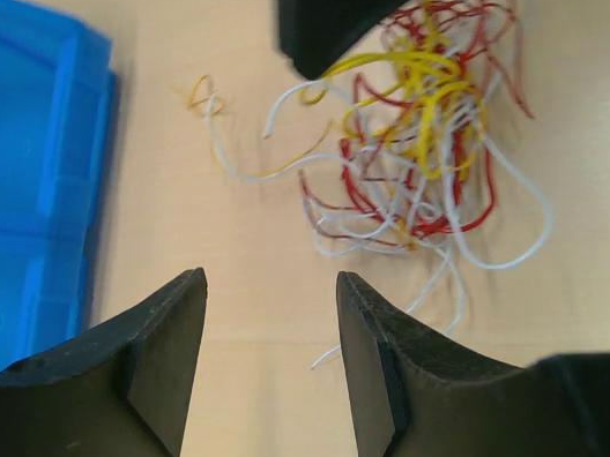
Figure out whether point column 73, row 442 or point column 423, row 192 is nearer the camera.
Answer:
Point column 73, row 442
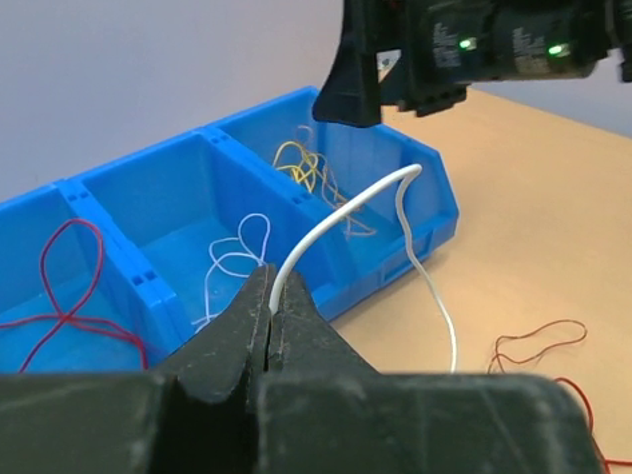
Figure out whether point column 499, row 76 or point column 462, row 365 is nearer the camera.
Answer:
Point column 499, row 76
